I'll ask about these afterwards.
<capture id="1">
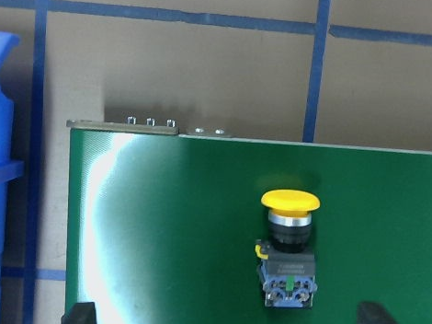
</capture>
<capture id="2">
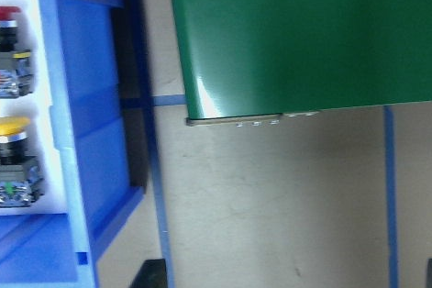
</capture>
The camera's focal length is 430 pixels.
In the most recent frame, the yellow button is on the left.
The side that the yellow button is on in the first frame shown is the right.
